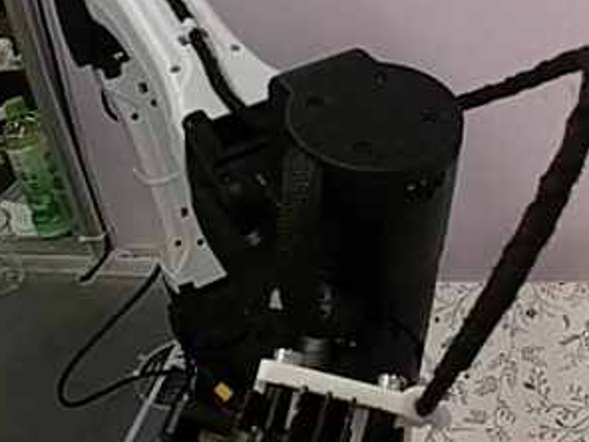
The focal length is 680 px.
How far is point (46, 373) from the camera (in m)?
0.713
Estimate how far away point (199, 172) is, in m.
0.301
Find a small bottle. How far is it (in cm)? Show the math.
Position in the image: (28, 148)
Opposite edges: (11, 101), (58, 236)
Apparent span = √((58 - 11)² + (236 - 101)²) = 143 px
Real span ≈ 20.4 cm
Distance from the camera = focal length · real span / apparent span = 680 · 20.4 / 143 = 97.0 cm
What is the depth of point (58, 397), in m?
0.677
